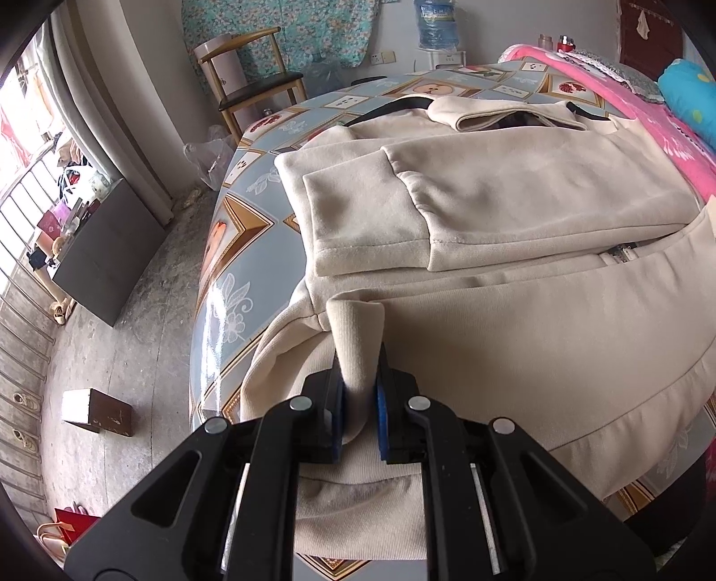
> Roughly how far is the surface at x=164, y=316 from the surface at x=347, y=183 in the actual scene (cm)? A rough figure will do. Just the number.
99
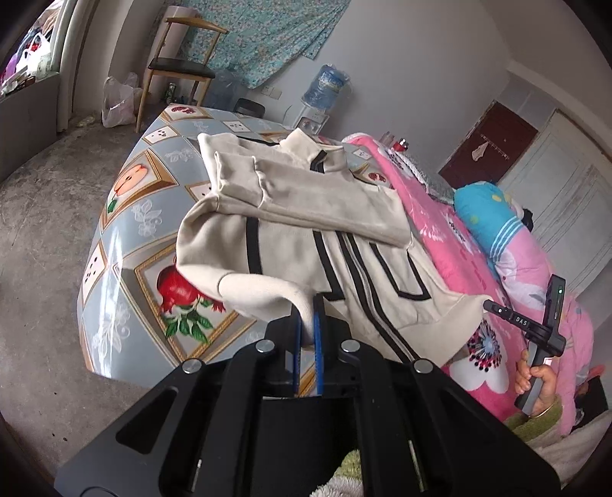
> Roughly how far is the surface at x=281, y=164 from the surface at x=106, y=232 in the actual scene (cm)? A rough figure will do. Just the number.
32
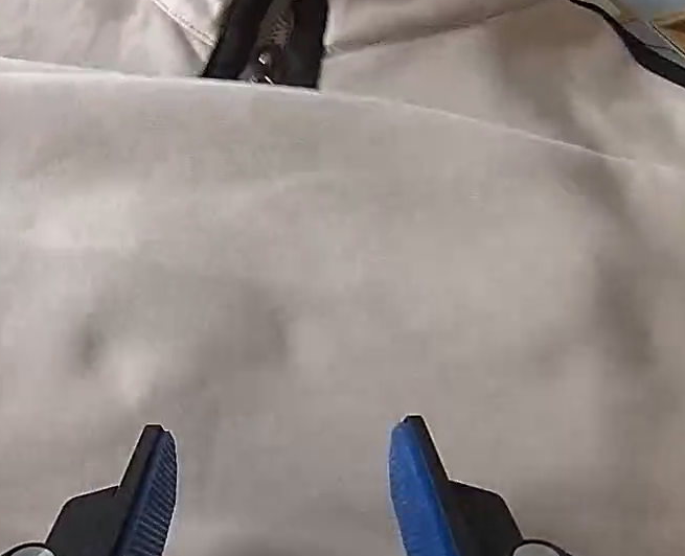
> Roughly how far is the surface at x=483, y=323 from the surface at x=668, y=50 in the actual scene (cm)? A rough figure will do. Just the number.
19
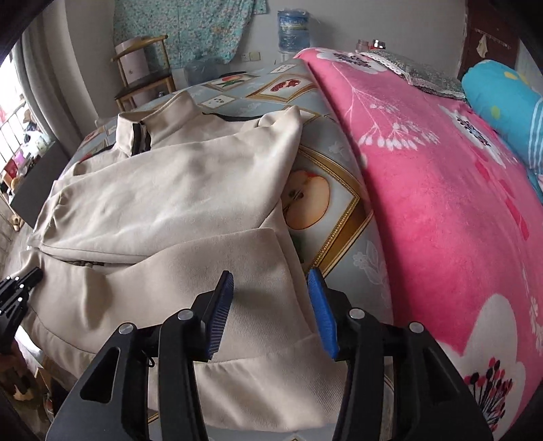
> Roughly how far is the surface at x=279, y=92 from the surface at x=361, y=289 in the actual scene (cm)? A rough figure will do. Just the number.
37
